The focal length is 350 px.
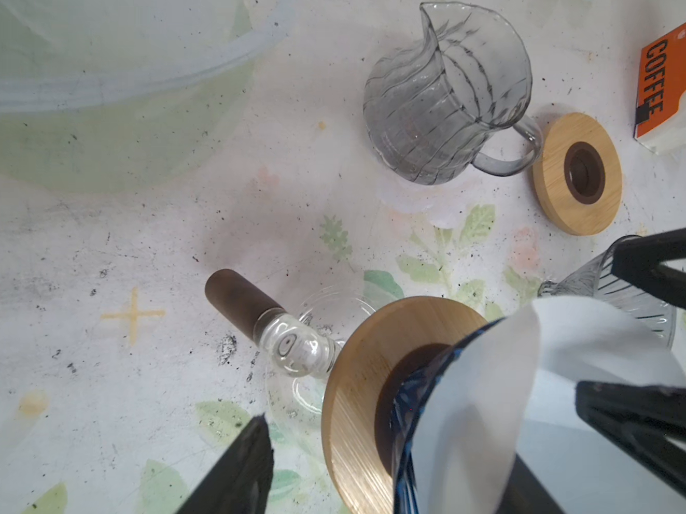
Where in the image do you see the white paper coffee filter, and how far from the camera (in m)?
[477, 412], 0.085 m

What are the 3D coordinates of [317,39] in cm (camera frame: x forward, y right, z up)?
(27.7, -1.9, 16.4)

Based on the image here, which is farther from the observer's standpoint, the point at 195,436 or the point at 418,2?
the point at 418,2

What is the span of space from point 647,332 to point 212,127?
0.259 meters

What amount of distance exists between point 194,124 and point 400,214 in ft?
0.547

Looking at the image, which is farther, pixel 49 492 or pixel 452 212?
pixel 452 212

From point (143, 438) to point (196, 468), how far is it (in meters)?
0.037

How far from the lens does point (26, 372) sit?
0.706 feet

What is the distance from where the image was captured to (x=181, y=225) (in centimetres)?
24.2

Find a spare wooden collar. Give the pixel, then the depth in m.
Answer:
(577, 173), 0.345 m

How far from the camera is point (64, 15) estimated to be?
0.736 ft

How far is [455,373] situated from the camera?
0.094 m

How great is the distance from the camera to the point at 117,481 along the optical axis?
22.8cm

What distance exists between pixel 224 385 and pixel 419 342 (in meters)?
0.151

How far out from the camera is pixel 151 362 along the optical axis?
0.770 feet

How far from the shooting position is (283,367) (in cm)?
15.3

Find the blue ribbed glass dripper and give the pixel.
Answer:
(405,456)

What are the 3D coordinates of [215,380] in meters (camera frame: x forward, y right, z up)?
(0.246, -0.083, -0.076)

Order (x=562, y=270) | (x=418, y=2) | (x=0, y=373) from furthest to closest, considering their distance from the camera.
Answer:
(x=562, y=270)
(x=418, y=2)
(x=0, y=373)

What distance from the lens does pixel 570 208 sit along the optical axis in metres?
0.329
